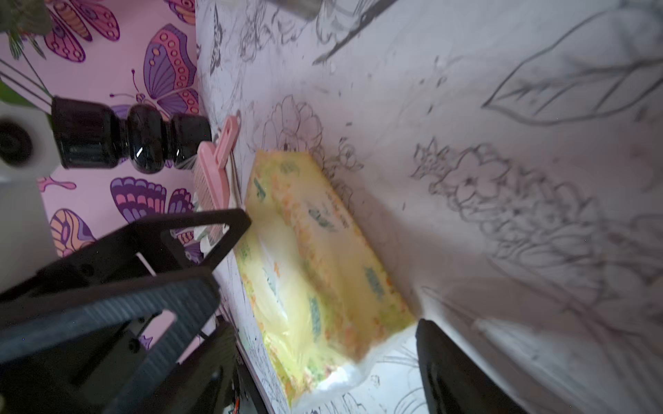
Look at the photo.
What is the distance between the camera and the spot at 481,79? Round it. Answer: Approximately 9 centimeters.
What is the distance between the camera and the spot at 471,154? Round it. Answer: Approximately 9 centimeters.
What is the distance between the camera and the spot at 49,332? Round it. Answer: Approximately 7 centimeters.
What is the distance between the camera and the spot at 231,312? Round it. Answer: Approximately 38 centimeters.
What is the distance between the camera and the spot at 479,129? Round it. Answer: Approximately 9 centimeters.
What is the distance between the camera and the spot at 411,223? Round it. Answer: Approximately 11 centimeters.
